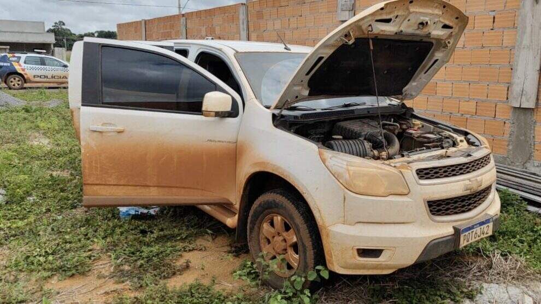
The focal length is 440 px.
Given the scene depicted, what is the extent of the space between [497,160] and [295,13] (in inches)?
173

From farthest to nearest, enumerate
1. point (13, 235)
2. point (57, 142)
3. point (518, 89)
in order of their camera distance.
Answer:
1. point (57, 142)
2. point (518, 89)
3. point (13, 235)

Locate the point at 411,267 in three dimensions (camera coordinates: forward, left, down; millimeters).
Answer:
(3428, -1100, 896)

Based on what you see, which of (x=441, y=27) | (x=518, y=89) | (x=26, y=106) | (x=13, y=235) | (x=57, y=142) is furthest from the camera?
(x=26, y=106)

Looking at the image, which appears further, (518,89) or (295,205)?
(518,89)

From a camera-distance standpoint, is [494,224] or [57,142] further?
[57,142]

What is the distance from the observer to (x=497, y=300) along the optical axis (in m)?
3.07

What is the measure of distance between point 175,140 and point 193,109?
300 millimetres

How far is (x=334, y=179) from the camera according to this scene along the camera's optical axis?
2635 mm

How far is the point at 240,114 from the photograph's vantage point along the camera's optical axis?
3461mm

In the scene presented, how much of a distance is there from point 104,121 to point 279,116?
1.43m

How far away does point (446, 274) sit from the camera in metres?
3.33

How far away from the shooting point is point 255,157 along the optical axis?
3.19 meters

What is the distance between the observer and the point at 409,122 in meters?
3.87

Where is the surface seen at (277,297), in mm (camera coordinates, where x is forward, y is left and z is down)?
(2822, -44, 934)

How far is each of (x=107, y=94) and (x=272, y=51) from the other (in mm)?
1491

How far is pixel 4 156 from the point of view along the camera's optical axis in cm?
656

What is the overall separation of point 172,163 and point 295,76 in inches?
48.9

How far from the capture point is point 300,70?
3.03 m

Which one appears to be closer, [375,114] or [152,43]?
[375,114]

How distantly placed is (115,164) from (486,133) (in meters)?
4.56

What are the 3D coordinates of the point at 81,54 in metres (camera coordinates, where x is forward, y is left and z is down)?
(3.60, 1.54, -0.80)

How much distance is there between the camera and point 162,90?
12.0 feet
